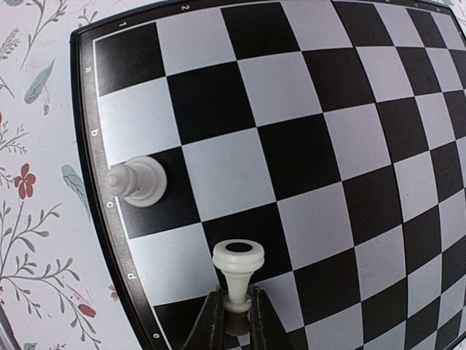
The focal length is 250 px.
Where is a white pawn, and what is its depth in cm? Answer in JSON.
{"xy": [138, 180], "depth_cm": 7.1}
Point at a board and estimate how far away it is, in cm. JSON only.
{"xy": [291, 80], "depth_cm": 10.3}
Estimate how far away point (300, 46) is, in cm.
10.5
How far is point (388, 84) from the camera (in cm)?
10.9
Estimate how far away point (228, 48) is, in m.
0.101
